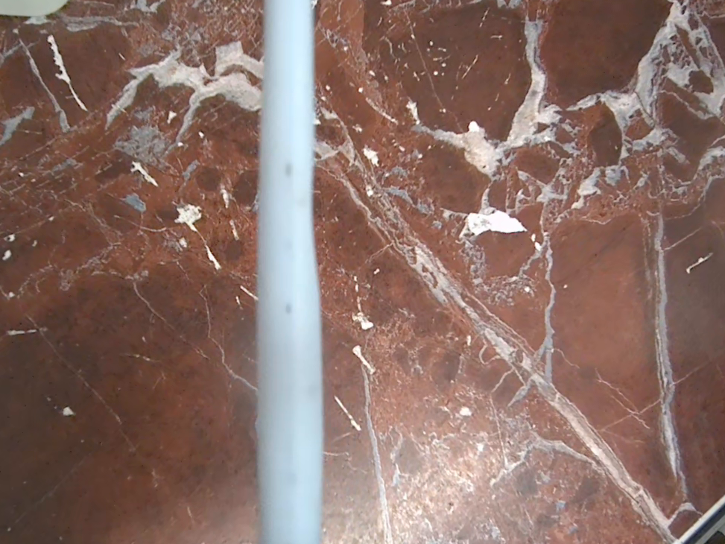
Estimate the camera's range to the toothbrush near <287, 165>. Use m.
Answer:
It's about 0.07 meters away.
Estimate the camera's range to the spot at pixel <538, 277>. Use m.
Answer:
It's about 0.24 meters away.
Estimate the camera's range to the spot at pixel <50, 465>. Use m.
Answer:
It's about 0.16 meters away.
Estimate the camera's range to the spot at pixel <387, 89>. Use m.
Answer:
It's about 0.23 meters away.
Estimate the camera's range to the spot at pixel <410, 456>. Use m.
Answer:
It's about 0.20 meters away.
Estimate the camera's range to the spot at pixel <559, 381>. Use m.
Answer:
It's about 0.23 meters away.
